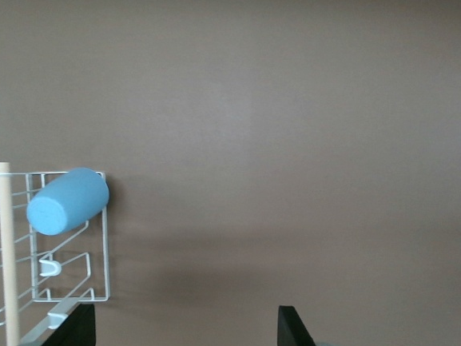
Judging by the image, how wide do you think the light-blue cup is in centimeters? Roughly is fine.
7cm
